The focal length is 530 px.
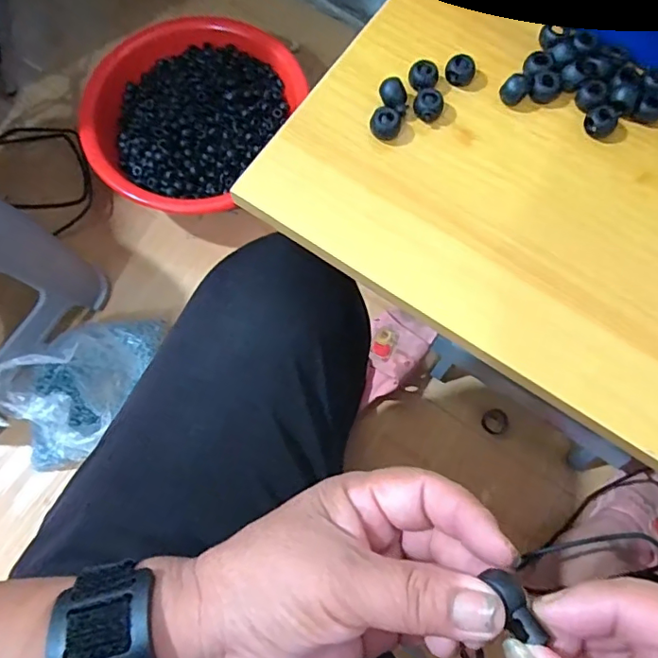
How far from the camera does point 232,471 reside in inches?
12.64

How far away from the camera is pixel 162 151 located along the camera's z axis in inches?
29.34

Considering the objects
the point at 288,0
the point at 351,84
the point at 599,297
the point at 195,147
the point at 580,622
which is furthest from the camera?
the point at 288,0

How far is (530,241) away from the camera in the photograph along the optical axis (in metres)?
0.294

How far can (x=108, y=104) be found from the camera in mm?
812

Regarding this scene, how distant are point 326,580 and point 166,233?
2.372ft

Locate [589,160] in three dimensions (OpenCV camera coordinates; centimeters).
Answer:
(15.1, -9.8, 30.6)

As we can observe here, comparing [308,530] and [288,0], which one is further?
[288,0]

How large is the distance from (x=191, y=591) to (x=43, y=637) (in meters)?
0.051

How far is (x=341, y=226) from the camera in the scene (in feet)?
0.993

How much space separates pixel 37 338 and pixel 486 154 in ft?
2.114

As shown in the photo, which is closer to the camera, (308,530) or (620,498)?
(308,530)

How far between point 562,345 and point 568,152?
11.5 cm

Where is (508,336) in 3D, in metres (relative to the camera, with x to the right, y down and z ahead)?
(0.096, 0.004, 0.283)

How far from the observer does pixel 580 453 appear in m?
0.714

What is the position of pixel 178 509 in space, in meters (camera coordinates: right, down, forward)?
(-0.088, 0.106, 0.310)

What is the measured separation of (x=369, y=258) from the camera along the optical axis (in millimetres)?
297

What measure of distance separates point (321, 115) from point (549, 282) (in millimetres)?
163

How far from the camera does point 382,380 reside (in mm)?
749

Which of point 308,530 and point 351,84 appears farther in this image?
point 351,84

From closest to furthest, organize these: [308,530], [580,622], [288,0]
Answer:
[580,622] → [308,530] → [288,0]

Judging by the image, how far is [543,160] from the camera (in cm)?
30.6

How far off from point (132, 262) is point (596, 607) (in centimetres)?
79.7
